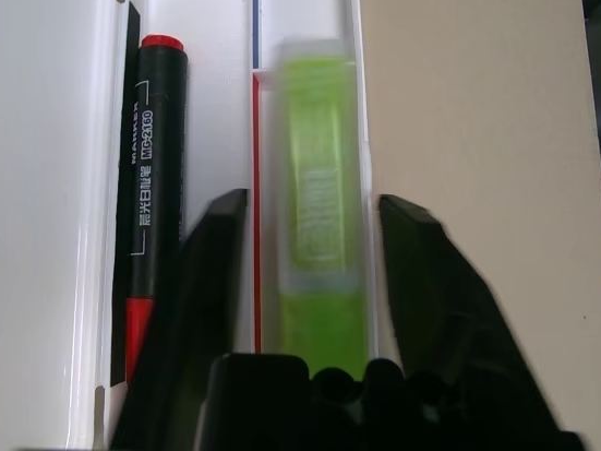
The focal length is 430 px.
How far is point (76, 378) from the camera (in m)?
0.136
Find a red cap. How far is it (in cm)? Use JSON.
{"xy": [151, 40], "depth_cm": 15.3}
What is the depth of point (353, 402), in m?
0.060
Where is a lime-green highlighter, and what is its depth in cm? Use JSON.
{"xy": [321, 273], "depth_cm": 13.1}
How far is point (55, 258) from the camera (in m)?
0.136
